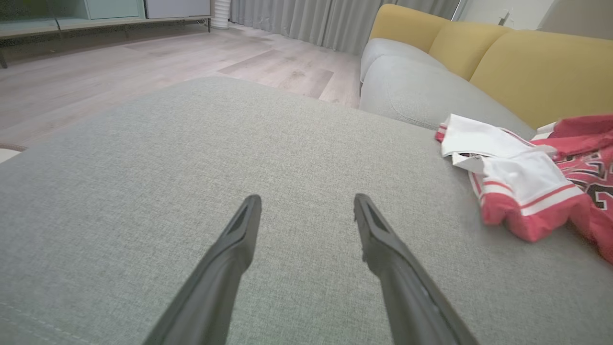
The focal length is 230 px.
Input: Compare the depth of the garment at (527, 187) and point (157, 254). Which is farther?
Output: The garment at (527, 187)
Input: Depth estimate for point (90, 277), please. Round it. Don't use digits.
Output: Fifteen centimetres
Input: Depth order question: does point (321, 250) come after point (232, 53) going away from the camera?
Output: No
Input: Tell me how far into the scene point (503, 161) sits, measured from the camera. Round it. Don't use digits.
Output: Twenty-six centimetres
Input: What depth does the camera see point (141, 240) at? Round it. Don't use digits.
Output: Seventeen centimetres
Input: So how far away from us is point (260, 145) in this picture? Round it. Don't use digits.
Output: Twenty-seven centimetres
